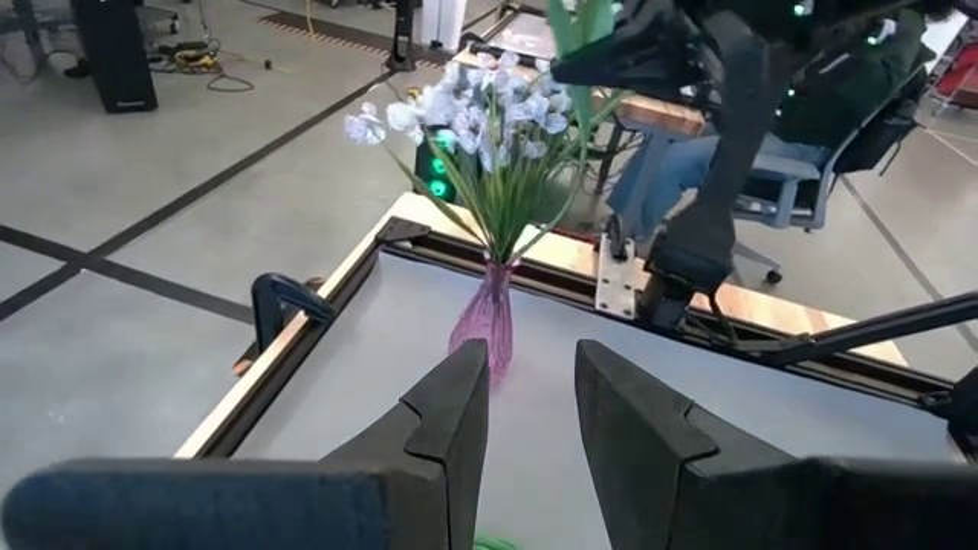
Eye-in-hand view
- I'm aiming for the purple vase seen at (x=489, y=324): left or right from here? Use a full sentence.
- The purple vase seen at (x=489, y=324) lies to the gripper's left.
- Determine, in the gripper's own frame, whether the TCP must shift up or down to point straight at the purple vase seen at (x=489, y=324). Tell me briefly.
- Move the gripper down.
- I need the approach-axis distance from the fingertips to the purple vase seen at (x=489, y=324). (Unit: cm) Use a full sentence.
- Only counting the approach direction, the purple vase seen at (x=489, y=324) is forward of the fingertip plane by 35.1 centimetres.
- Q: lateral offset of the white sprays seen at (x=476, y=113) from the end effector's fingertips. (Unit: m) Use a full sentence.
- Taken left-right from the claw, the white sprays seen at (x=476, y=113) is located 0.023 metres left.
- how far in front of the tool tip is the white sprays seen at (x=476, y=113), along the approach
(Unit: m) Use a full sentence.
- Only counting the approach direction, the white sprays seen at (x=476, y=113) is forward of the fingertip plane by 0.289 metres.
